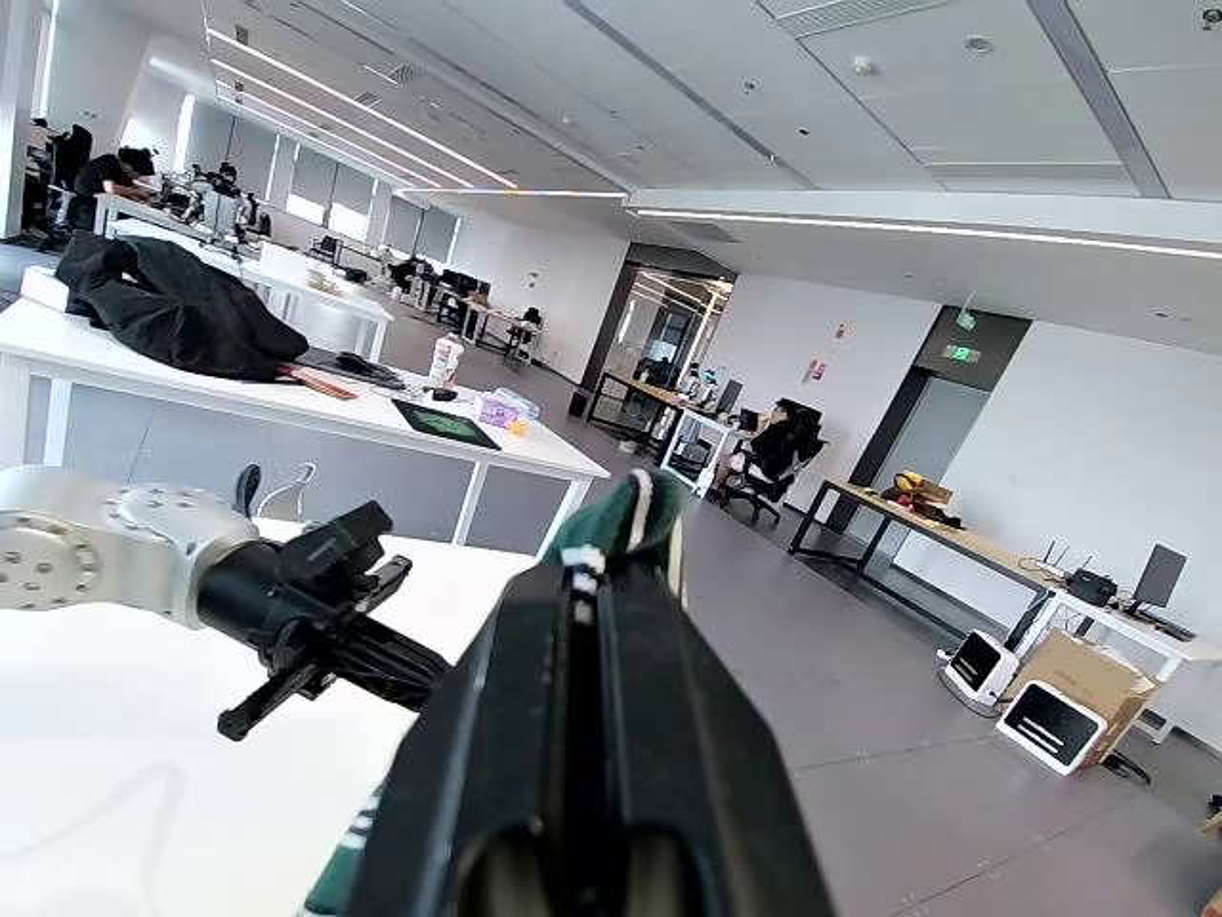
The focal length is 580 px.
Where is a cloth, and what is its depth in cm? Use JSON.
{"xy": [172, 306], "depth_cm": 95.4}
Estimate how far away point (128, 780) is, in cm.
38.2
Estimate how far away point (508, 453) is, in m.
1.165
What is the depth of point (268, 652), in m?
0.294
